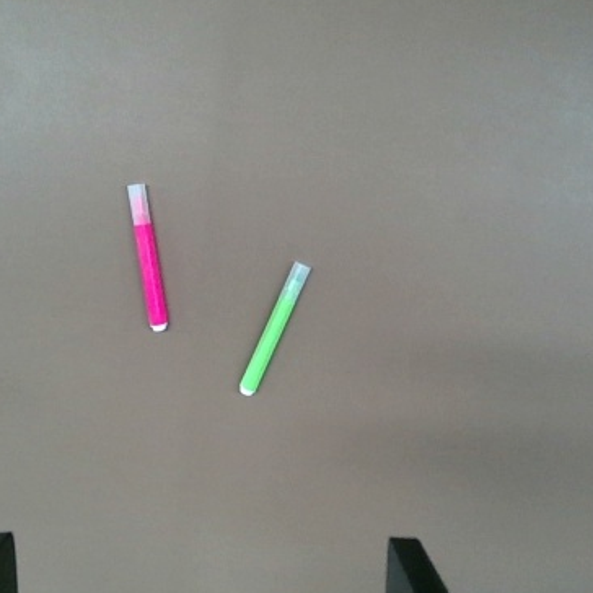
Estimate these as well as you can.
Operator: To make more packing room between the gripper and the green pen near (287, 300), which direction should the green pen near (287, 300) be pushed, as seen from the camera, right or left?
Robot: right
Operator: If a scanner read the photo column by column starting from the left, which would it reach first: the green pen near (287, 300) or the magenta-pink pen near (139, 191)?
Robot: the magenta-pink pen
Operator: When adding a border on one side to centre the magenta-pink pen near (139, 191), which side is left without a border, right or left?
Robot: right
